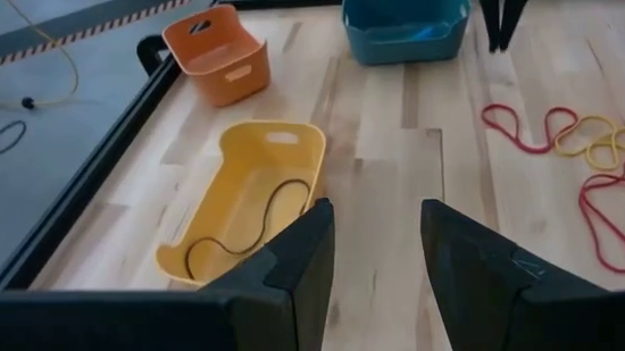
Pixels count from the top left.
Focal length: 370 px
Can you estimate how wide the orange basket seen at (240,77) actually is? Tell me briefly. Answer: roughly 0.104 m
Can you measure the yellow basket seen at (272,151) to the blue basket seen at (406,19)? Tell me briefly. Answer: I'd say 0.285 m.
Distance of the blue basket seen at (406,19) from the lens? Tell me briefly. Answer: The blue basket seen at (406,19) sits about 0.513 m away.
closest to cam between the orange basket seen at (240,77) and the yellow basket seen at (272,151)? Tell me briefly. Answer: The yellow basket is the nearer one.
